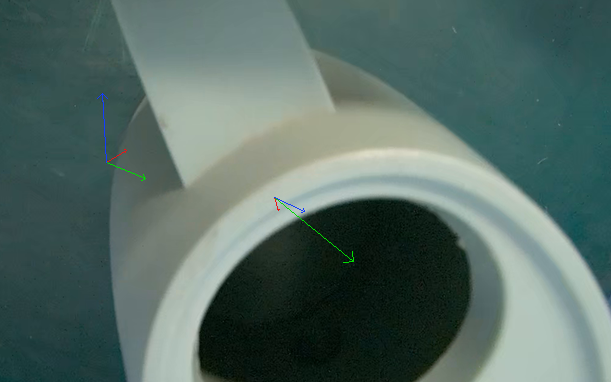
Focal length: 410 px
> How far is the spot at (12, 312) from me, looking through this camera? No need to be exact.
19 cm
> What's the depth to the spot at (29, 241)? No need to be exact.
19 cm
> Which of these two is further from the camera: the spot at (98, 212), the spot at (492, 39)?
the spot at (492, 39)
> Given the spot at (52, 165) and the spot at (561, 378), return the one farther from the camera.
the spot at (52, 165)
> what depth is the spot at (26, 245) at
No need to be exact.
19 cm
